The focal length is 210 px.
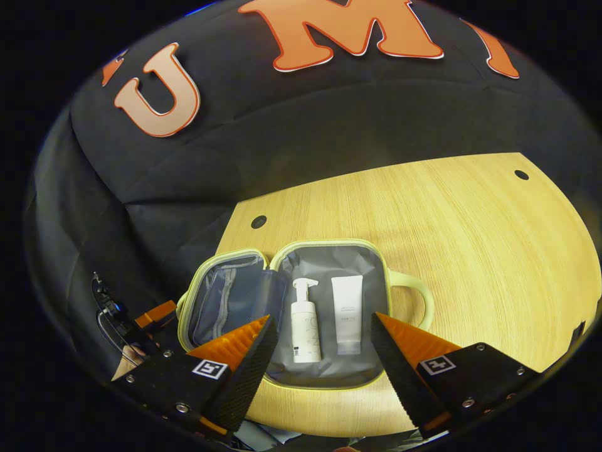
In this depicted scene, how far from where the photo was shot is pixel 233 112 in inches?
14.46

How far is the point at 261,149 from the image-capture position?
46.9cm

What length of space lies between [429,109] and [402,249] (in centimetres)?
38.8

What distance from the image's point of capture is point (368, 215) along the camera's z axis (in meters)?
0.473

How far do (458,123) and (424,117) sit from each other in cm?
11.2

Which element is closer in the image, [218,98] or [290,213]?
[218,98]

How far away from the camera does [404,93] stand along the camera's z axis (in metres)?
0.308

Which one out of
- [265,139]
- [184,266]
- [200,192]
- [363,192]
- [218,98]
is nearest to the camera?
[218,98]

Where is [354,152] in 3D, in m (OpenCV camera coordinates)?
(0.137, -0.219, 0.485)

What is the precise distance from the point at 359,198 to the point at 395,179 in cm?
12.9

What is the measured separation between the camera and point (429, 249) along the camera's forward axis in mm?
348

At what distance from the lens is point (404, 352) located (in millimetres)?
77

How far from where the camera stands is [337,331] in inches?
11.18

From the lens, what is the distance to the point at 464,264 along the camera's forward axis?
0.962 feet

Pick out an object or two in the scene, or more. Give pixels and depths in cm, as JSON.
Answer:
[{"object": "suitcase", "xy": [285, 314], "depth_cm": 32.6}, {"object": "tube", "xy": [347, 312], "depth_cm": 30.3}, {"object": "pump bottle", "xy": [306, 331], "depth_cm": 28.1}]

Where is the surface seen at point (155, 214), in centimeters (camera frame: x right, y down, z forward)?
(-53.0, -5.1, 59.2)

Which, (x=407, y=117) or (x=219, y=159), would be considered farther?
(x=219, y=159)

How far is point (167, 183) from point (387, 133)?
2.182ft
